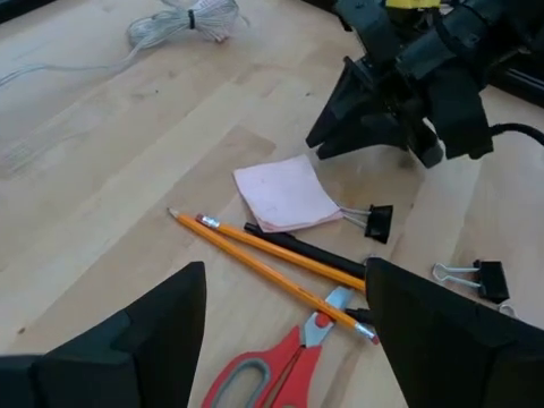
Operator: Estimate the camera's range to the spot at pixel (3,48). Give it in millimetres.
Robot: 378 millimetres
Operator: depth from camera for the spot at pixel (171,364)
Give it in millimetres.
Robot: 73 millimetres
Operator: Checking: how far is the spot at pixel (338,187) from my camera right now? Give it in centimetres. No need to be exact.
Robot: 35 centimetres
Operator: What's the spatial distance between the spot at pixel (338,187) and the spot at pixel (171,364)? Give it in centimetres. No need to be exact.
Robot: 29 centimetres
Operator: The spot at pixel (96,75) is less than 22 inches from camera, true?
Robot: yes
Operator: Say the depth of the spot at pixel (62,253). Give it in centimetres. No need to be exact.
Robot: 26 centimetres
